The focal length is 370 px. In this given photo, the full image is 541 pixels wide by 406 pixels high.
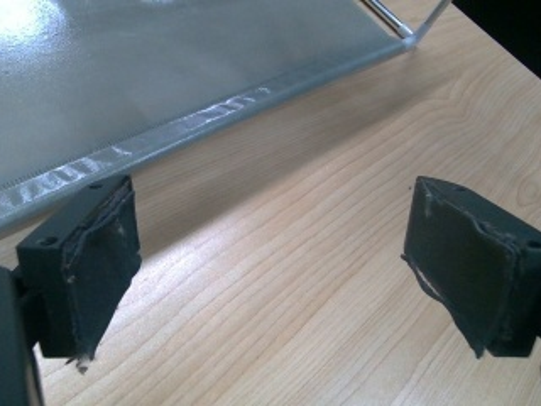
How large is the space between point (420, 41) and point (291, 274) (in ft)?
1.140

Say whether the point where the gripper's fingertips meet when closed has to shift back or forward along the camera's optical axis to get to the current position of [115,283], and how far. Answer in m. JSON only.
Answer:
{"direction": "back", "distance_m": 0.019}

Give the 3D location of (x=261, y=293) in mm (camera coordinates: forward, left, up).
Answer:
(223, 6, -55)

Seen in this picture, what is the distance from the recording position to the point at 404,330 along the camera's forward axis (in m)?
0.244

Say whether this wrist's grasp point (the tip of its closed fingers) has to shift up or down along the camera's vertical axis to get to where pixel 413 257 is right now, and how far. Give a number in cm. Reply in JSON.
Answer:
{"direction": "down", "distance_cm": 2.0}

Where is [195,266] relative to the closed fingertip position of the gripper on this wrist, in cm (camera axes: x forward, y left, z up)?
(10.9, 4.4, -4.2)

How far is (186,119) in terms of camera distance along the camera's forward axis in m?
0.263

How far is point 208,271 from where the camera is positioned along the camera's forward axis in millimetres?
218

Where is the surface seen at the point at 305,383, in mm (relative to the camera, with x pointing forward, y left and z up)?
(206, -19, -101)

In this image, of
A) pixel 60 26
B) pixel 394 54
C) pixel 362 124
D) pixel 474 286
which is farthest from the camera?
pixel 394 54

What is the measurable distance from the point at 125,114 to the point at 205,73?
3.06 inches

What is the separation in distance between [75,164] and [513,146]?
1.353 ft

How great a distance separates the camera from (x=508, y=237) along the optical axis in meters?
0.074

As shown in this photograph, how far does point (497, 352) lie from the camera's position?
0.078 meters

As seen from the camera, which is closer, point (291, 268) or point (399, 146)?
point (291, 268)

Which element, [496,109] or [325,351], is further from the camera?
[496,109]

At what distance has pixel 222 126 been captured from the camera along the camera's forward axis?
27.2 centimetres

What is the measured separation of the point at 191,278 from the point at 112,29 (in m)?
0.210

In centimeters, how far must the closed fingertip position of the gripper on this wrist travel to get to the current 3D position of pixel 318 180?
17.9

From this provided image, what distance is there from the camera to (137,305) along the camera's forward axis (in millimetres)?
196

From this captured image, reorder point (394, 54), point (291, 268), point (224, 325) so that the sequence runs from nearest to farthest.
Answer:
point (224, 325) → point (291, 268) → point (394, 54)

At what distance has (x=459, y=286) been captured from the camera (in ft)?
0.285

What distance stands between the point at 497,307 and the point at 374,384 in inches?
6.64

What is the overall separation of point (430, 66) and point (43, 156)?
393mm

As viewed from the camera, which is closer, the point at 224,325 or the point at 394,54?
the point at 224,325

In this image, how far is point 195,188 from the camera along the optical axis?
0.795 ft

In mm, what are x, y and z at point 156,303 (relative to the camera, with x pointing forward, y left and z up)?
(199, 63, -56)
